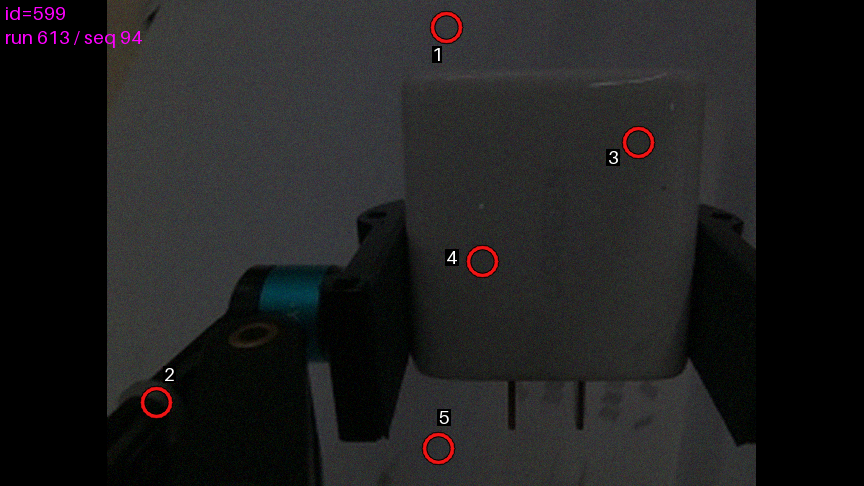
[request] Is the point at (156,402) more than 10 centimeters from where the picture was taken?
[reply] No
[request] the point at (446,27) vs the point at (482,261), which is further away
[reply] That would be the point at (446,27).
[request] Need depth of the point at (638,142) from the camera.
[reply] That's 8.1 centimeters.
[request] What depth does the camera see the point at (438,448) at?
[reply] Estimated at 25.7 centimeters.
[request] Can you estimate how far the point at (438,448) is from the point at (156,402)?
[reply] About 20.6 centimeters.
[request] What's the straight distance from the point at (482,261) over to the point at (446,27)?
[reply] About 27.4 centimeters.
